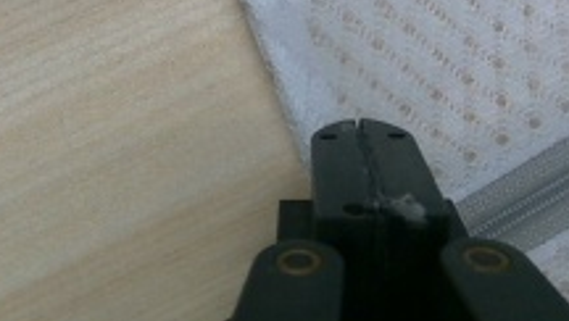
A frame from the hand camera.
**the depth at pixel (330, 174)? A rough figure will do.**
Roughly 82 mm

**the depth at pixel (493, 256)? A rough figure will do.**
Roughly 71 mm

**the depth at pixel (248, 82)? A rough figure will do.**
Roughly 115 mm

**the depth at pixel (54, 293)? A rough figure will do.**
Roughly 112 mm

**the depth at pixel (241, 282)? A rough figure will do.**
Roughly 116 mm

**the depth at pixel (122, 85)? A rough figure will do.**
Roughly 114 mm

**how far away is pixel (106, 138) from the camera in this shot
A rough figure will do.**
Roughly 113 mm

